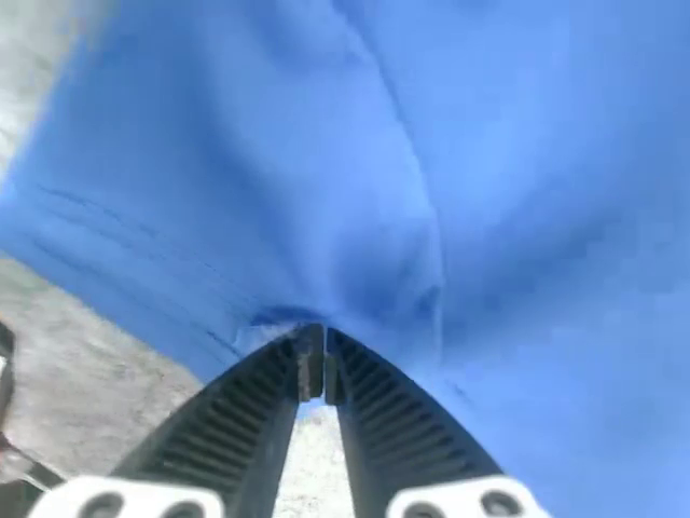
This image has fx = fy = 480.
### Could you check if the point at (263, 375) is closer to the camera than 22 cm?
Yes.

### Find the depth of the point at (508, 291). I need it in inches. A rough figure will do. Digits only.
6

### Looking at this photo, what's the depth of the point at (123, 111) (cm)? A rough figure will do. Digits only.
12

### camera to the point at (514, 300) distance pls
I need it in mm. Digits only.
148

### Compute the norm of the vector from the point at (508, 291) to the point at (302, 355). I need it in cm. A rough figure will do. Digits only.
7

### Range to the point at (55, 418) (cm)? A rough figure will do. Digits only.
19

